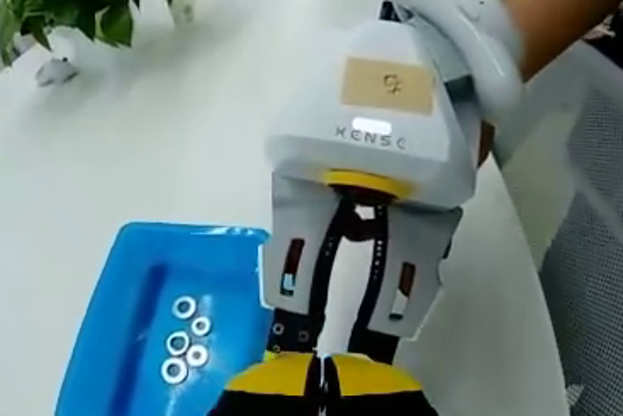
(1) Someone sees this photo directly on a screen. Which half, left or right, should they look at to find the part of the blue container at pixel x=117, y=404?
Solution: left
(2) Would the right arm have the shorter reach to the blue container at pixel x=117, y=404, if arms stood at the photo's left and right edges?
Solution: no
